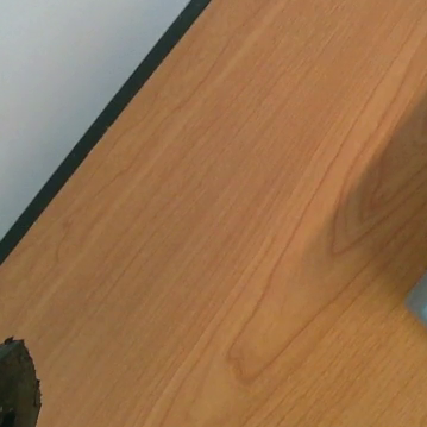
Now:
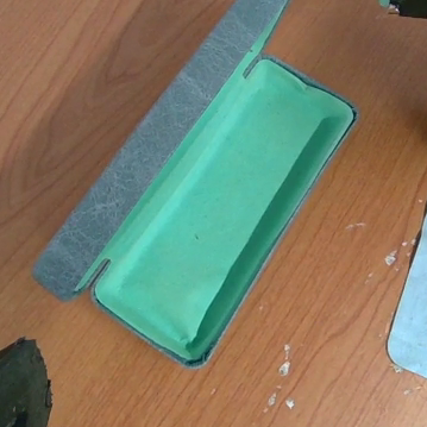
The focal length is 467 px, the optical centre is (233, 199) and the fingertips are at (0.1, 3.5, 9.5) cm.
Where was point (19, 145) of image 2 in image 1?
[353, 181]
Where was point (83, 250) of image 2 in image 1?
out of view
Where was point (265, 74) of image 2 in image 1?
out of view
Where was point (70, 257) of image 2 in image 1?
out of view
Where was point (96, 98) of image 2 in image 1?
[425, 134]
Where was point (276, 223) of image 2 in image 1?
out of view
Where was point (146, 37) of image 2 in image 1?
out of view
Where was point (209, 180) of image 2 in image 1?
out of view
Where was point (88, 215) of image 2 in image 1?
out of view
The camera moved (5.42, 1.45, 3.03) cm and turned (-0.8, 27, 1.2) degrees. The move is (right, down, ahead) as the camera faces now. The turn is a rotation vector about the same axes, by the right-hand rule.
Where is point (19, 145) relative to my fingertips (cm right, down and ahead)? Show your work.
Same point in image 1: (353, 181)
Lens distortion: small
Without the rotation = (353, 181) rotated by (0.8, -27, -1.2) degrees = (128, 174)
Parallax in x = 128 − 19 = 109 px
Pixels from centre = 128 − 233 = -105 px
Depth = (focal length × move right − pixels from centre × move ahead) ÷ parallax = (467 × 5.42 − (-105) × 3.03) ÷ 109 = (2531.14 − (-318.15)) ÷ 109 = 2849.29 ÷ 109 = 26.1 cm
Right of the camera = (x − centre x) × depth ÷ focal length = (19 − 233) × 26.1 ÷ 467 = -12.0 cm
Down from the camera = (y − centre y) × depth ÷ focal length = (145 − 199) × 26.1 ÷ 467 = -3.0 cm
From the fingertips = (right, down, depth) − fingertips = (-12.0, -3.0, 26.1) − (0.1, 3.5, 9.5) = (-12.1, -6.5, 16.6) cm
If I closed now, would that point be between the fingertips? no
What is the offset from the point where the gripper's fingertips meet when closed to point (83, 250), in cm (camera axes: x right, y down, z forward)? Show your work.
Same point in image 1: out of view, so can't triangulate
Depth by eye ≈ 16.2 cm
Right of the camera = (x − centre x) × depth ÷ focal length = (83 − 233) × 16.2 ÷ 467 = -5.2 cm
Down from the camera = (y − centre y) × depth ÷ focal length = (250 − 199) × 16.2 ÷ 467 = 1.8 cm
From the fingertips = (right, down, depth) − fingertips = (-5.2, 1.8, 16.2) − (0.1, 3.5, 9.5) = (-5.3, -1.7, 6.7) cm
If I closed now, would that point be between the fingertips? no
